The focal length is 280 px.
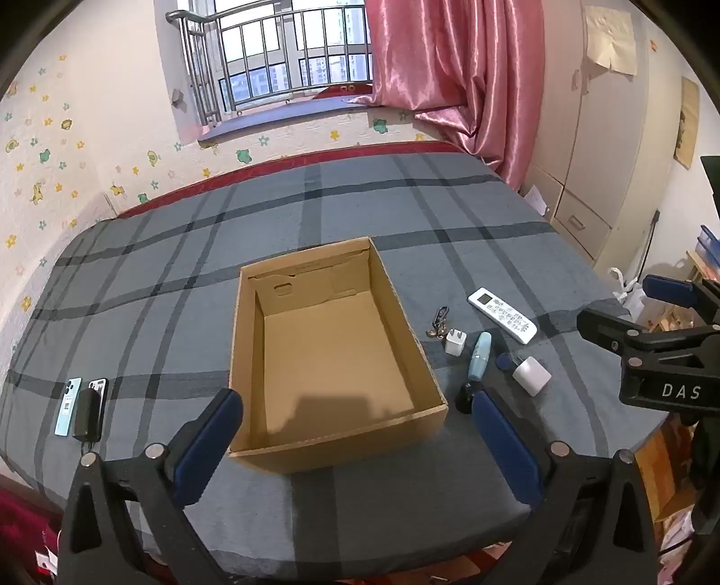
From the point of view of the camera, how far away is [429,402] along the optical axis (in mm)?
294

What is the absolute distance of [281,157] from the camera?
1.223 m

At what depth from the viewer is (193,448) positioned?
0.069 meters

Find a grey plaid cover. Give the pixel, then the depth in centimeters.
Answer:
(360,211), 70.7 centimeters

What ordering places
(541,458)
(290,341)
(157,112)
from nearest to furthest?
(541,458)
(290,341)
(157,112)

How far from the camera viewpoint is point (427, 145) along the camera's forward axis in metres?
1.198

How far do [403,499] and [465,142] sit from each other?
1.442 m

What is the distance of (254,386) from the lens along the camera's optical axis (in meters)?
0.349

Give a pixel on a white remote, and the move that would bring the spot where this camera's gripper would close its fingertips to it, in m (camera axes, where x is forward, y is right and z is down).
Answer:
(502, 315), offset (0.298, 0.251, -0.028)

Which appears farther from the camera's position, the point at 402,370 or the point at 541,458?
the point at 402,370

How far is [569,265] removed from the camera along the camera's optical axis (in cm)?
50.2

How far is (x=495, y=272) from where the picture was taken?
51.4 cm

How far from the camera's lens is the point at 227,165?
119.0 centimetres

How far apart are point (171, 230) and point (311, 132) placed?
821 mm

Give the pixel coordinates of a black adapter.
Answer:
(87, 413)

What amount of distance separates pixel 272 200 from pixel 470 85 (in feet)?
3.441

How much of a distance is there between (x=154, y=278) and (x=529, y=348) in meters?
0.895

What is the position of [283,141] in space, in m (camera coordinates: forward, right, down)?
(1.158, -0.361, -0.844)

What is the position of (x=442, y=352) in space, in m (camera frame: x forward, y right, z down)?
(0.412, 0.134, 0.064)

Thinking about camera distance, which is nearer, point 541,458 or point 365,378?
point 541,458
